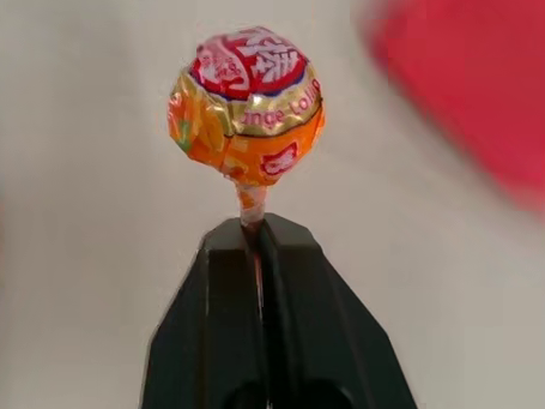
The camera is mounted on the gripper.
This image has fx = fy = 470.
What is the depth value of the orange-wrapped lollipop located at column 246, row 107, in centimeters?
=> The depth is 8.3 centimeters.
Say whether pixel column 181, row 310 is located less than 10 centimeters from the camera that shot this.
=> Yes
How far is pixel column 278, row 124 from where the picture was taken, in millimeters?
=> Roughly 84 millimeters.
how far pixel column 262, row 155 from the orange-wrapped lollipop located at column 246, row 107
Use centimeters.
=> Somewhere around 0.9 centimeters.
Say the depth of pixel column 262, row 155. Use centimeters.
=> It's 8.4 centimeters away.
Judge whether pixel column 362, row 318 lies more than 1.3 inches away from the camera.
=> Yes
